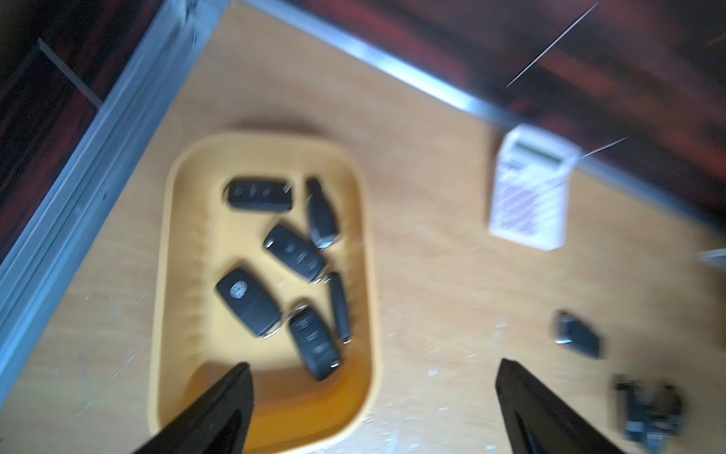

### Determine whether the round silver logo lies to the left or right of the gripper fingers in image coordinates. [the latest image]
left

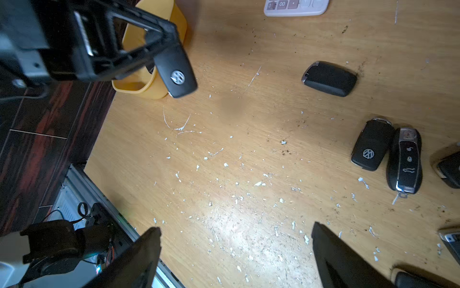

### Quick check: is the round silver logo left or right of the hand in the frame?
right

